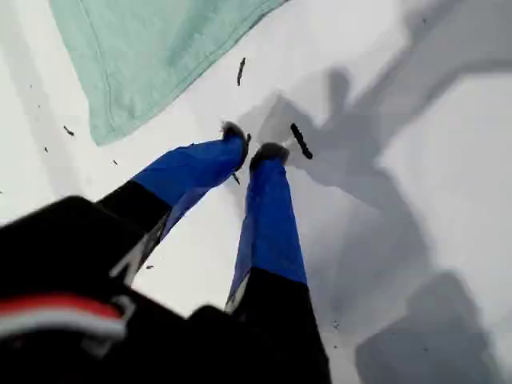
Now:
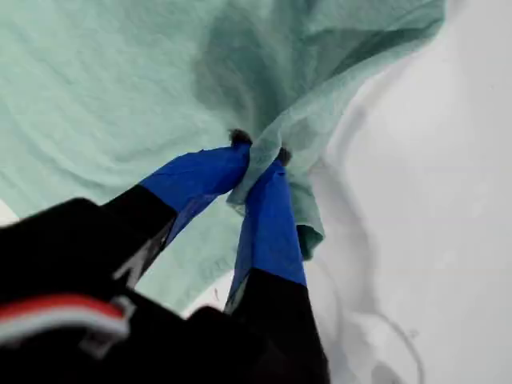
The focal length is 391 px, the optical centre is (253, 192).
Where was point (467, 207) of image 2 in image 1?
out of view
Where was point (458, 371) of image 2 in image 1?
out of view
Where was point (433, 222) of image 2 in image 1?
out of view
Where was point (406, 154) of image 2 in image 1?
out of view
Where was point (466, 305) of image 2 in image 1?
out of view
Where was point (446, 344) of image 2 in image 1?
out of view
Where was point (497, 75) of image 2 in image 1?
out of view
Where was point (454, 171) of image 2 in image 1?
out of view
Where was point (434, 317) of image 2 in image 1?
out of view
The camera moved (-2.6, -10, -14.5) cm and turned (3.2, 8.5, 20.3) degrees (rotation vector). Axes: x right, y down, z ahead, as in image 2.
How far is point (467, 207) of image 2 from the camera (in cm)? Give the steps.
Match in image 1: out of view, so can't triangulate
Estimated depth ~ 20.9 cm
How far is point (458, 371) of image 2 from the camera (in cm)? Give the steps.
Match in image 1: out of view, so can't triangulate
Estimated depth ~ 24.5 cm
